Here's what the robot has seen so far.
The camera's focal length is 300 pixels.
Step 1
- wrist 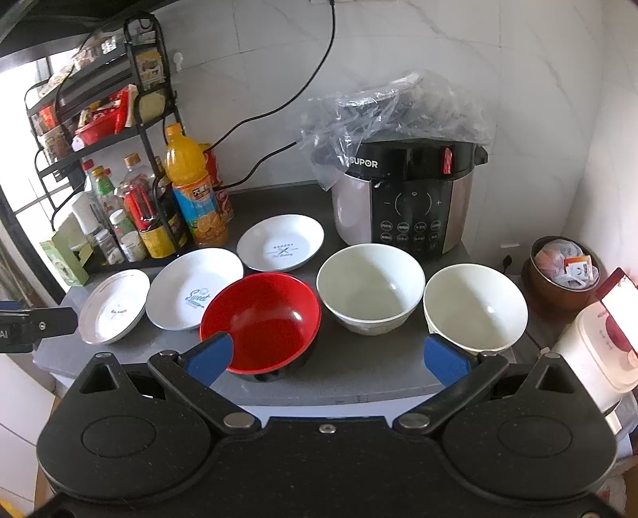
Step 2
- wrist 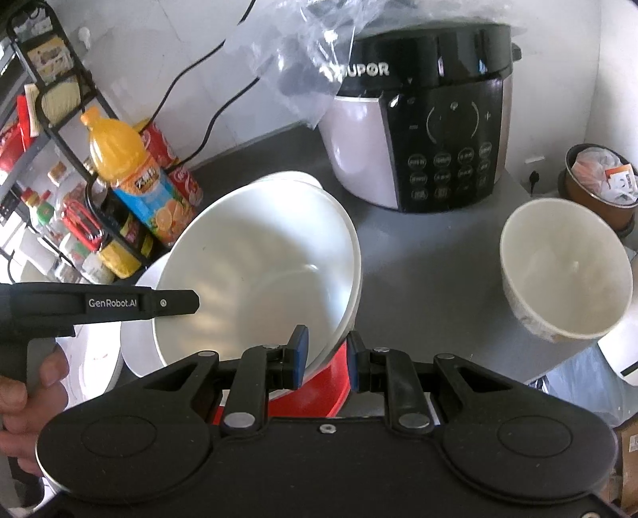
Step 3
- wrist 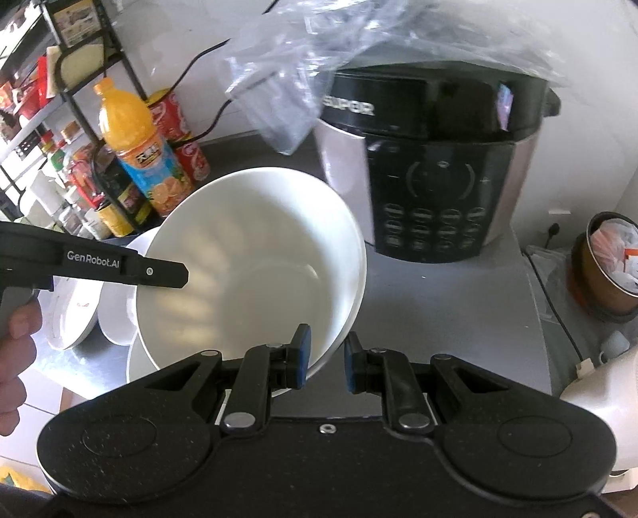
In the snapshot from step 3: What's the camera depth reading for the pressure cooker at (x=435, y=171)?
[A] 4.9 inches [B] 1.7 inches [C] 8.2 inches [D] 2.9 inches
C
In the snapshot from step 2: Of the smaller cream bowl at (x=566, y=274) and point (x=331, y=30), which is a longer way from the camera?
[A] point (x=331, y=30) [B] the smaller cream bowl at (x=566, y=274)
B
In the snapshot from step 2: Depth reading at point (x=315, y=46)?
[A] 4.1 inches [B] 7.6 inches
B
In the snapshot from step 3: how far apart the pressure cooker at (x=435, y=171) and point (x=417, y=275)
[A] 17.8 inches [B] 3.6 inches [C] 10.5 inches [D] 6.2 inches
D
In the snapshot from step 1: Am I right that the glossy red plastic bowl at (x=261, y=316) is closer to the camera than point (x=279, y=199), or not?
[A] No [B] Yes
B
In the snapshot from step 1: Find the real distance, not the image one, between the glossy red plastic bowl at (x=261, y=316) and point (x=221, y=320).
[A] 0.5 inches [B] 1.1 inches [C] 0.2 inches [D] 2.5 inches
D
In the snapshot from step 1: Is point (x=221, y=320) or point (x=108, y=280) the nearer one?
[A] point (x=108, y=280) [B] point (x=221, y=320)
B
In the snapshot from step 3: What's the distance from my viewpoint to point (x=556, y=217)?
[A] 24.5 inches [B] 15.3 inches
A
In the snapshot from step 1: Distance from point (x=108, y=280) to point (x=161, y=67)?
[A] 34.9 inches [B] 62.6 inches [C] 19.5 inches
C
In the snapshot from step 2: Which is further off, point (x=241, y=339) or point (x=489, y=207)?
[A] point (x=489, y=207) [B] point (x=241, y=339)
A
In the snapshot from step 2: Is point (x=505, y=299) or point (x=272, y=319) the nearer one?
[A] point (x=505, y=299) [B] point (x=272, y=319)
B
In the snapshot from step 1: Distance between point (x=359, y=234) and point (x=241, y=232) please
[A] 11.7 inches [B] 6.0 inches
A
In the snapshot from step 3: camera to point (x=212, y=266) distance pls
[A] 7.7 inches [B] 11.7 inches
A
